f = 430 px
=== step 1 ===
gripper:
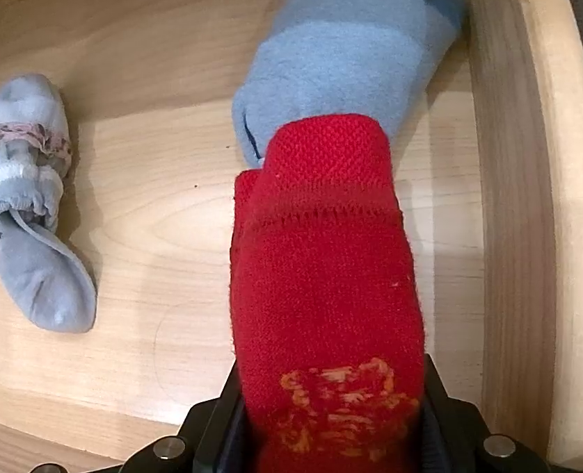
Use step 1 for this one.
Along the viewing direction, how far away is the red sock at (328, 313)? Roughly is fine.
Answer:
85 millimeters
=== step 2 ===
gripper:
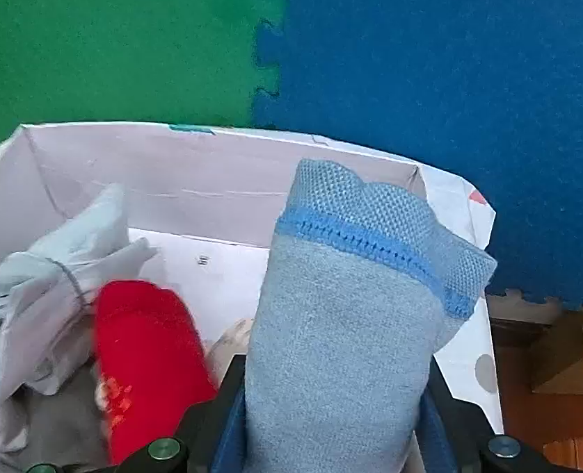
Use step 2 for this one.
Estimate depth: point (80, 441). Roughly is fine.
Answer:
207 millimeters
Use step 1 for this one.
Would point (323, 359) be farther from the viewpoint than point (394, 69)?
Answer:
no
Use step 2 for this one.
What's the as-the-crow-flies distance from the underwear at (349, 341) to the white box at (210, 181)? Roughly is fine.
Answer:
220 millimeters
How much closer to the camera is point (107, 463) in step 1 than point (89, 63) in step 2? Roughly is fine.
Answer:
242 millimeters
